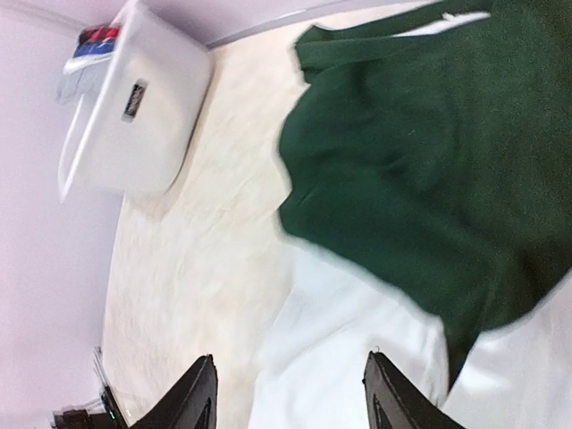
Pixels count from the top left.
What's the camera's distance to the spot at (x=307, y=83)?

I'd say 23.4 cm.

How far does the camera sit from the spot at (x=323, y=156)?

The camera is 20.9 cm from the spot at (x=323, y=156).

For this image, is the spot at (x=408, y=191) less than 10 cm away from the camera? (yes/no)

No.

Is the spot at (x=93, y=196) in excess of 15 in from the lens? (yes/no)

Yes.

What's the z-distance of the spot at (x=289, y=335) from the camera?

Roughly 22.8 cm.

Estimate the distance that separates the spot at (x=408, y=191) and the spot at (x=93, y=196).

Around 62.5 cm.

